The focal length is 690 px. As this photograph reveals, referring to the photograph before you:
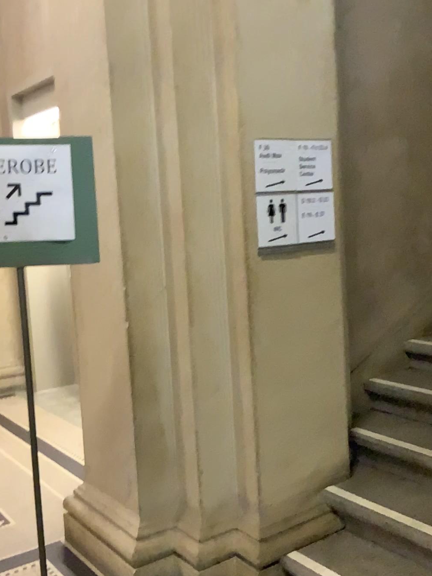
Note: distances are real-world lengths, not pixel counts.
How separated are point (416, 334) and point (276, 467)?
141cm

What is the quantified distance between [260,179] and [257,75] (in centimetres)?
40

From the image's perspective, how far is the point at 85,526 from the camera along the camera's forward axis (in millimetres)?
3164

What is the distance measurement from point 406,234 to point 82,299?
5.97 feet

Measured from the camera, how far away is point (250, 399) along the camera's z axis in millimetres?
2829

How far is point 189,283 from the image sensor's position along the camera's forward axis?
111 inches

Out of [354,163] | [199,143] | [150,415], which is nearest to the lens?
[199,143]

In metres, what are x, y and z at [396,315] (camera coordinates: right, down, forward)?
(0.99, 0.15, 3.79)

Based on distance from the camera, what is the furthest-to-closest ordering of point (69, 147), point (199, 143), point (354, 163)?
point (354, 163), point (199, 143), point (69, 147)

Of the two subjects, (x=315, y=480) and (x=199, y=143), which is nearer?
(x=199, y=143)

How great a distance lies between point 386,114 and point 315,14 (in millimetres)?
958

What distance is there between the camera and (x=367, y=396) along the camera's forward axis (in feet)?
11.6

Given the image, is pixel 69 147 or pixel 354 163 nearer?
pixel 69 147

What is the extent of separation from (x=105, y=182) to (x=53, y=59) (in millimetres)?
619

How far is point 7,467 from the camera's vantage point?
4.27m

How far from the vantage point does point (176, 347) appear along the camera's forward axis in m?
2.85

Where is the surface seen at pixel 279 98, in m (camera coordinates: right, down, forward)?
(0.26, -0.76, 2.77)

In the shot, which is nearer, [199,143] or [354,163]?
[199,143]

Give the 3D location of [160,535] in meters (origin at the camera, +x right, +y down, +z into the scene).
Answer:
(-0.24, 1.05, 2.93)

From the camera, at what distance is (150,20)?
2710 millimetres

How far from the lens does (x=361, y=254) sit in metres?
3.57

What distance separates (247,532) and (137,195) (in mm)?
1440

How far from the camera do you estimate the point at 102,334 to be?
2.87 meters
